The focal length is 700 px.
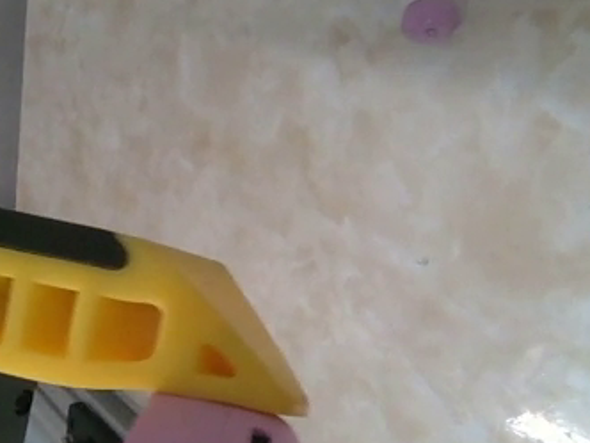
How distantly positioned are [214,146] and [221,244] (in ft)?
0.18

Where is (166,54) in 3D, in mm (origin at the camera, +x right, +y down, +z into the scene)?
(-81, -104, 436)

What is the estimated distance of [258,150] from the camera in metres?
0.38

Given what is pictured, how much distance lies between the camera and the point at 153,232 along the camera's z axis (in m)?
0.46

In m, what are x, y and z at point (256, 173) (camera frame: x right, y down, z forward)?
(-0.021, -0.025, 0.380)

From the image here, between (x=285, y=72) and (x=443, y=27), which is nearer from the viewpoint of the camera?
(x=443, y=27)

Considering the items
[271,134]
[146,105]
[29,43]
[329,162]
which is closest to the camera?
[329,162]

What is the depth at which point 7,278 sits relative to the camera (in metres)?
0.11

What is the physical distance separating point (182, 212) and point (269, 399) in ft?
1.10

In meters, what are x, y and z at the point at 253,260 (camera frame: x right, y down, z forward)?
(-0.023, 0.022, 0.384)

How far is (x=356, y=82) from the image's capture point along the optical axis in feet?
1.08

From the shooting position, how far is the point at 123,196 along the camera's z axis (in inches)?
18.91

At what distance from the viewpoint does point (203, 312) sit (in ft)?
0.35

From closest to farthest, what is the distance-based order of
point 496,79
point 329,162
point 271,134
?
point 496,79 < point 329,162 < point 271,134

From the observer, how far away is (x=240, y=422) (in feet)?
0.32

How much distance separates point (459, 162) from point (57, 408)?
430 millimetres

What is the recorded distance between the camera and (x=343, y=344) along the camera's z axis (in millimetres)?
339

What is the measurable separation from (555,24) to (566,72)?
1.7 centimetres

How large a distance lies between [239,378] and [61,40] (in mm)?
499

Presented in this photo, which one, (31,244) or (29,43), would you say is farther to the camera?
(29,43)

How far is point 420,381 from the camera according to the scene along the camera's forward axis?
0.31 metres

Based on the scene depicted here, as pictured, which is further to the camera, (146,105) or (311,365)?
(146,105)

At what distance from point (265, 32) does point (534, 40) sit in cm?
14.5
